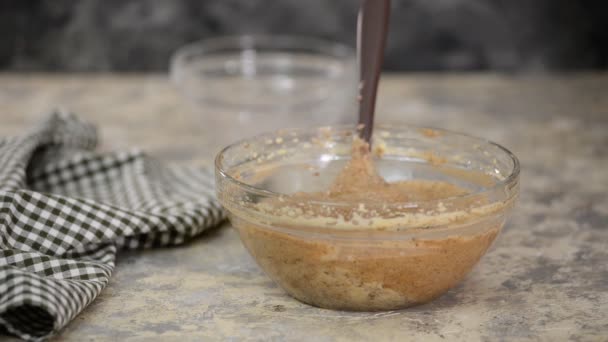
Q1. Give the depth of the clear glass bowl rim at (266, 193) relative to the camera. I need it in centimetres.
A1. 83.2

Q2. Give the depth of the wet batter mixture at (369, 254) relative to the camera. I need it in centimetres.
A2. 82.1

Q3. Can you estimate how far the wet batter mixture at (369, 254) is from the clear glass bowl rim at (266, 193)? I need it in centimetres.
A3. 7.8

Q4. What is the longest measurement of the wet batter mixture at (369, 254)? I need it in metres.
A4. 0.164

